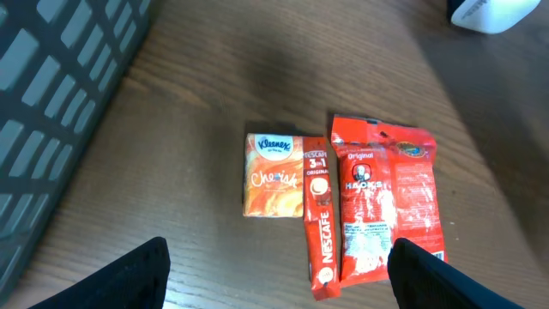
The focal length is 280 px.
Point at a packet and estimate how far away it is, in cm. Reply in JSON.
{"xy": [386, 151], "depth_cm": 27.1}
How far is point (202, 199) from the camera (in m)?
0.259
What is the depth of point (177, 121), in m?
0.267
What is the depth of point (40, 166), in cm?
17.1
